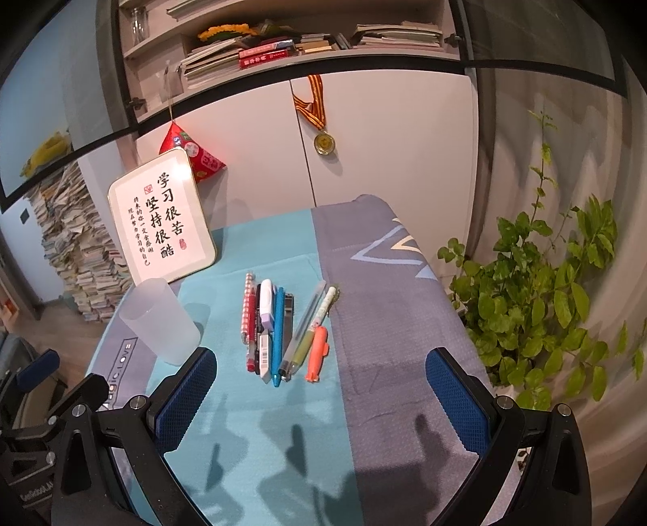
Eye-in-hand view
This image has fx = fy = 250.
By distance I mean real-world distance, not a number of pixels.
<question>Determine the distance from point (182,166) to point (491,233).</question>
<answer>Around 963 millimeters, point to point.</answer>
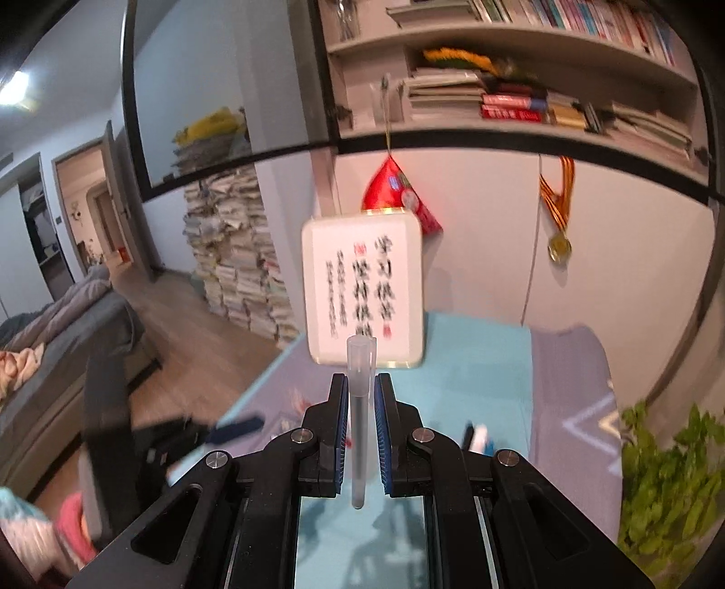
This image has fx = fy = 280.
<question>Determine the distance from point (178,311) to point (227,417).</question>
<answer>Around 1921 millimeters, point to point.</answer>
